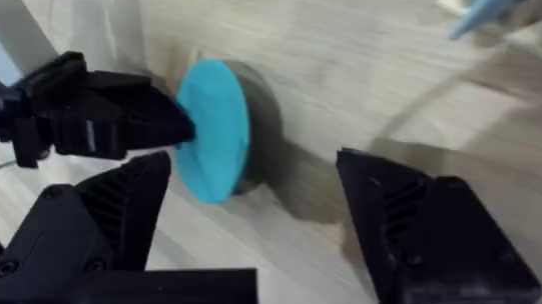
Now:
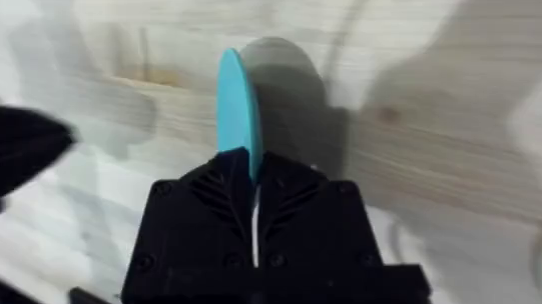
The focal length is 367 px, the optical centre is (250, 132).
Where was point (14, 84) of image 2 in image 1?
hidden
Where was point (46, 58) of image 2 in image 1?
[105, 48]
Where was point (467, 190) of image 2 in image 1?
hidden
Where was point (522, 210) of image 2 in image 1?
out of view
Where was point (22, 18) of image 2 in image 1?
[96, 7]
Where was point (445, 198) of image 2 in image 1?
hidden
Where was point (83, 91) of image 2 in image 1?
hidden
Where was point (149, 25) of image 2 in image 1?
[208, 50]
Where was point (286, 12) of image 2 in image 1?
[335, 79]
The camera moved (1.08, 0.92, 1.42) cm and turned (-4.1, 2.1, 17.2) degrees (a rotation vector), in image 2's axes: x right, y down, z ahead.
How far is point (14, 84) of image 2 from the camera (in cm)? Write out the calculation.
In image 1: hidden, so can't triangulate
Estimated depth ≈ 41.1 cm
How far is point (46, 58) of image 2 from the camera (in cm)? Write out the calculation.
In image 1: (105, 48)
Lens distortion: small
Corrected for the turn = (105, 48) rotated by (4.1, -2.1, -17.2) degrees = (64, 69)
Disparity in x = 64 - 46 = 18 px
Pixels from centre = 64 - 250 = -186 px
Depth = (focal length · move right - pixels from centre · move ahead) / disparity = (367 · 1.08 - (-186) · 1.42) / 18 = (396.36 - (-264.12)) / 18 = 660.48 / 18 = 36.7 cm
